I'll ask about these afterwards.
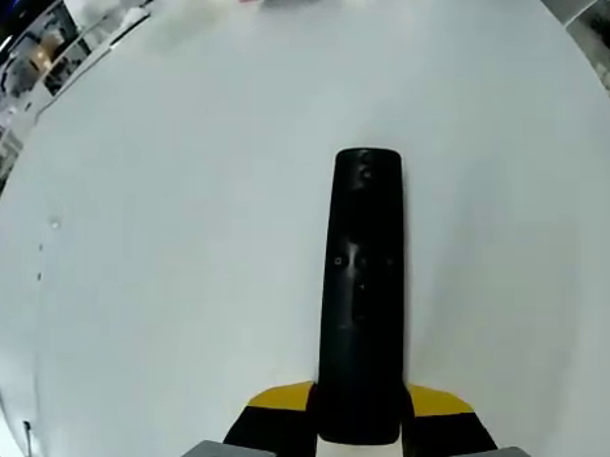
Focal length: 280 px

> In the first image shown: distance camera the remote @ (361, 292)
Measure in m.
approximately 0.112m
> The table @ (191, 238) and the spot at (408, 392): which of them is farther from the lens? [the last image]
the table @ (191, 238)
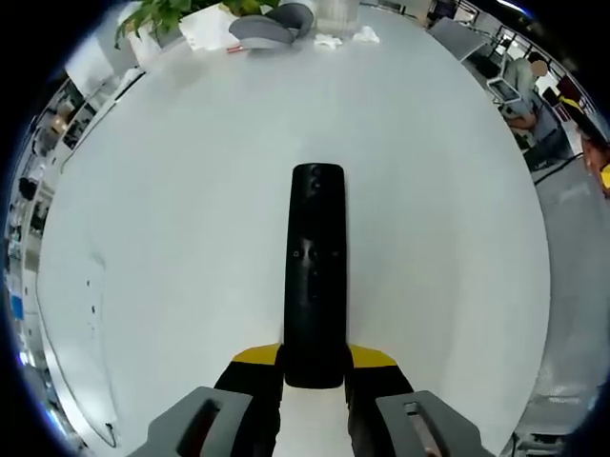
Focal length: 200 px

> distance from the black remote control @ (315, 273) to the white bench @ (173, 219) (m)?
approximately 0.133m
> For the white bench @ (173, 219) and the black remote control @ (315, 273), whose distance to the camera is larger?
the white bench
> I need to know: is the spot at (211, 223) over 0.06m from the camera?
yes
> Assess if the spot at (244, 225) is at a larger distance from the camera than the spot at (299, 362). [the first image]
yes
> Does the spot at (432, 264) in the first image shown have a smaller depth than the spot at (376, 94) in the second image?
yes
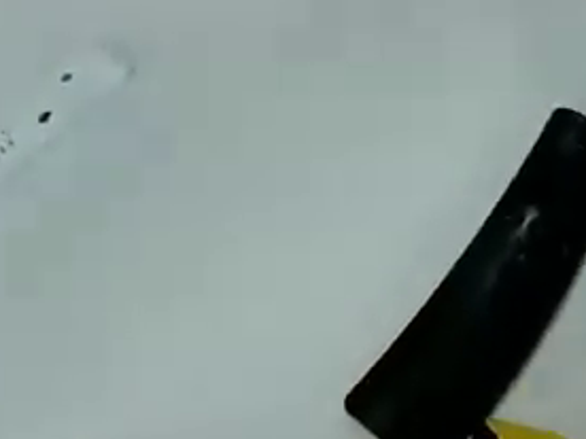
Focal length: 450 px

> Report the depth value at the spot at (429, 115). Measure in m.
approximately 0.191m
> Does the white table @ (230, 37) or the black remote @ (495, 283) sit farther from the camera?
the white table
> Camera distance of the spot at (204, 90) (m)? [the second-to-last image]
approximately 0.184m
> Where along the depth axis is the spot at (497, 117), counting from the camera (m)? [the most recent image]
approximately 0.184m
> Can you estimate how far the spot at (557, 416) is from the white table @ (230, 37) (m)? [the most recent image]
approximately 0.244m
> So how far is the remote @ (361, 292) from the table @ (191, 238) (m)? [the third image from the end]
approximately 0.113m
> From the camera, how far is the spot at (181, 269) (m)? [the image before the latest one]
approximately 0.133m
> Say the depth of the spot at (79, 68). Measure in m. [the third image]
approximately 0.258m
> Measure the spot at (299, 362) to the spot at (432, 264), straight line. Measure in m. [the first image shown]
approximately 0.086m
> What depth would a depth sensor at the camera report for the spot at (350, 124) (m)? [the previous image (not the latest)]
approximately 0.166m
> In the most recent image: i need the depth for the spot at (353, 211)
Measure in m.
approximately 0.174m
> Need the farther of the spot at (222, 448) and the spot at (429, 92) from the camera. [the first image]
the spot at (429, 92)
